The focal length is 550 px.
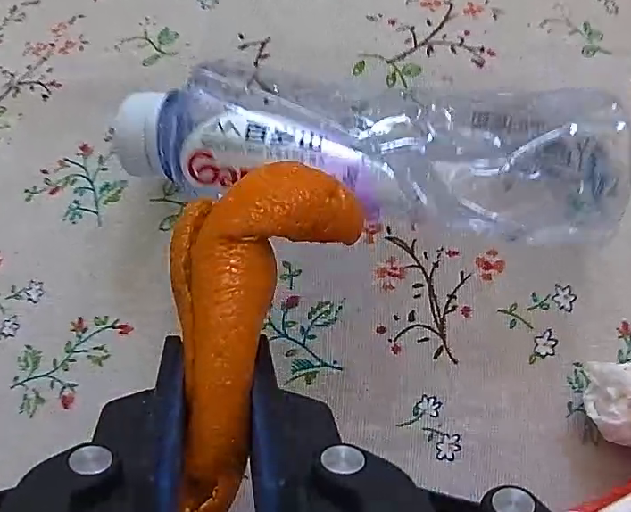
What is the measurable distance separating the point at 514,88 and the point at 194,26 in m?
0.147

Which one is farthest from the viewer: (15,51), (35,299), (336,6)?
(15,51)

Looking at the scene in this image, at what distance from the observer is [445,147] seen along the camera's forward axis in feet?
0.491

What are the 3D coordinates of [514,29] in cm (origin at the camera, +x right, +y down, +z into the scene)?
(9.3, -9.8, 22.1)

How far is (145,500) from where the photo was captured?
0.072 m

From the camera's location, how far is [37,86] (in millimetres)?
241

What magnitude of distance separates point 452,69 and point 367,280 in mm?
97

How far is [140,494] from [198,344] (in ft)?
0.116

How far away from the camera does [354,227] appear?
0.127m

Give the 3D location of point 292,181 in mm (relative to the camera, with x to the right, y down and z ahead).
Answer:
(-5, -16, 116)

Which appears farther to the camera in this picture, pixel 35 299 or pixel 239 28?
pixel 239 28

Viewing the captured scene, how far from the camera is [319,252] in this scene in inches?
7.75

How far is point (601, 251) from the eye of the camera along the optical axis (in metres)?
0.185

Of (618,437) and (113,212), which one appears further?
(113,212)

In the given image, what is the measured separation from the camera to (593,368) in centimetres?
16.0

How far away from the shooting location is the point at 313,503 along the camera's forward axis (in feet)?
0.251

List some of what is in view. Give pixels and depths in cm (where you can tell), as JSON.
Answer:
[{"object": "floral tablecloth", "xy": [48, 78], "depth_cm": 24.1}, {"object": "curled orange peel", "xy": [236, 282], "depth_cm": 10.7}, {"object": "crushed clear plastic bottle", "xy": [404, 157]}]
